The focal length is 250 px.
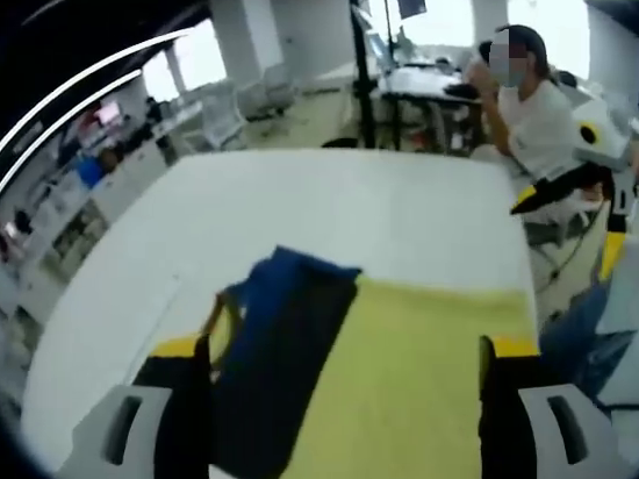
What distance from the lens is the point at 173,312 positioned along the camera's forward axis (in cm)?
36.8

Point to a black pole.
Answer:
(363, 69)

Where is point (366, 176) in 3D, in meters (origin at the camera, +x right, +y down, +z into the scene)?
(0.102, -0.140, 0.524)

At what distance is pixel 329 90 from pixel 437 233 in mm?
4880

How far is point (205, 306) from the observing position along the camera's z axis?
1.196 feet

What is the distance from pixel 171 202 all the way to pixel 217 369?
22.50 inches

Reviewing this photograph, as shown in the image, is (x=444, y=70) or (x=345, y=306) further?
(x=444, y=70)

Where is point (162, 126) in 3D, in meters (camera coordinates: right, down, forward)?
(-1.815, -1.246, 2.158)

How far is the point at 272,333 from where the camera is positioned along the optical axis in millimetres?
306

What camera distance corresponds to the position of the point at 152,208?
674 millimetres

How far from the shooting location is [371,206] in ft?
1.47

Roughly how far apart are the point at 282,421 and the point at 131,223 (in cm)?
76.9

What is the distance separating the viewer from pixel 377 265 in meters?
0.35

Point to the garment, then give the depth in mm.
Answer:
(402, 370), 240 mm

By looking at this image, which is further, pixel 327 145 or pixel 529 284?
pixel 327 145

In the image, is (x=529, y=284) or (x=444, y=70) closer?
(x=529, y=284)

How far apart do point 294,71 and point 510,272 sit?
5026 millimetres

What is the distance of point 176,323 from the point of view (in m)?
0.35

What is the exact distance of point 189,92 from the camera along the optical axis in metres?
3.38
